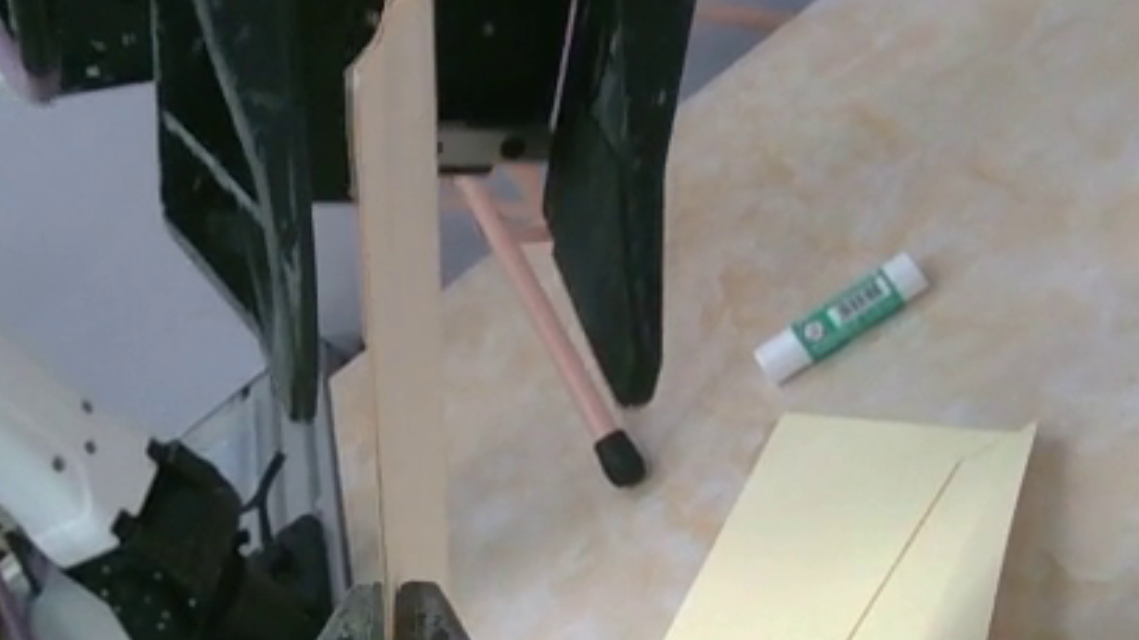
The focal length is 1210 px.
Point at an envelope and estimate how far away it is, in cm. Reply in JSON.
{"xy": [825, 638], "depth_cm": 46.8}
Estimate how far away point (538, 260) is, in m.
0.78
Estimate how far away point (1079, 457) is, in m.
0.44
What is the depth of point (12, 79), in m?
0.36
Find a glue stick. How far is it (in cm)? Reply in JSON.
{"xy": [892, 285], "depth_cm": 54.0}
